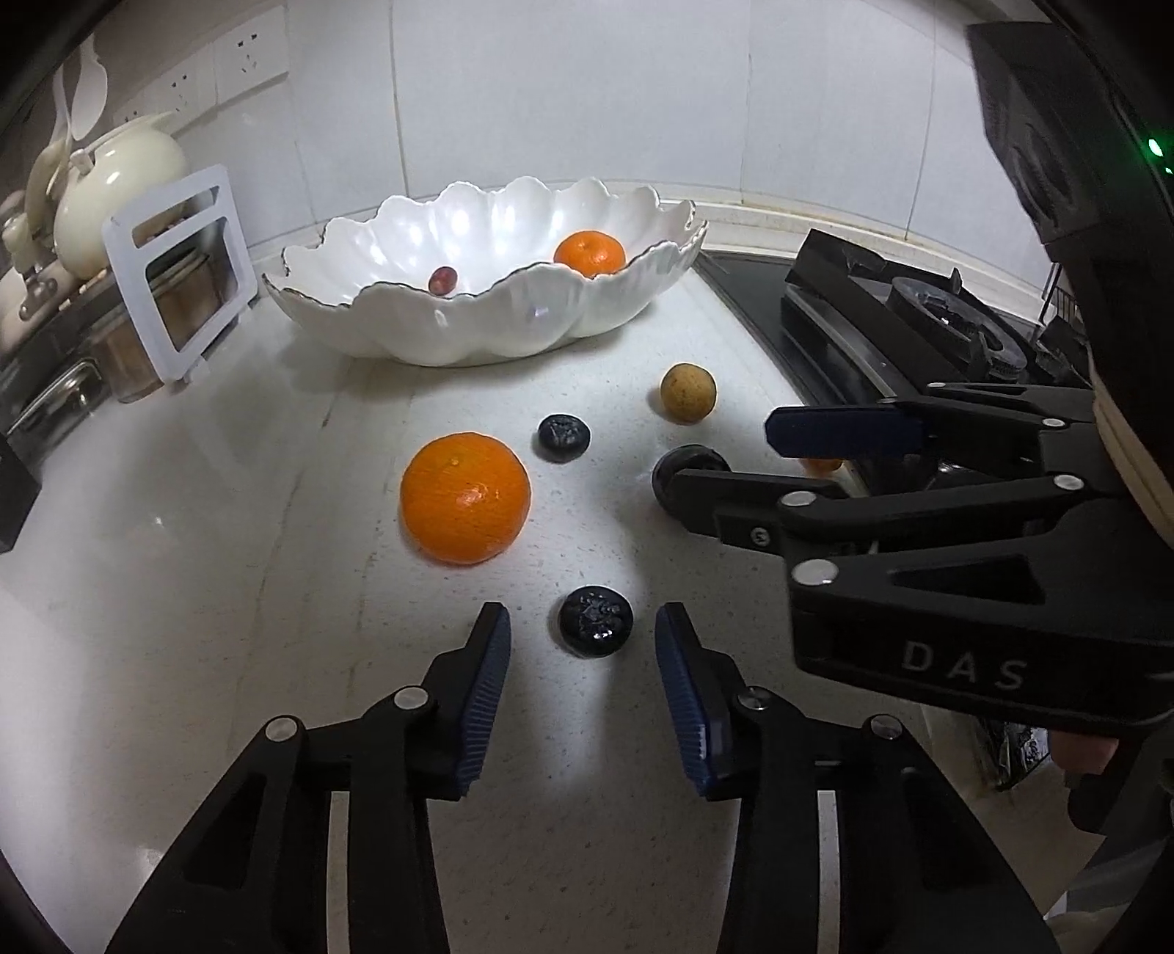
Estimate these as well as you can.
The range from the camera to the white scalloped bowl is eighteen centimetres.
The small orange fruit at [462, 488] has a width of four centimetres.
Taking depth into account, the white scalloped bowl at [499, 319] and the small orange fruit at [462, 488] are nine centimetres apart.
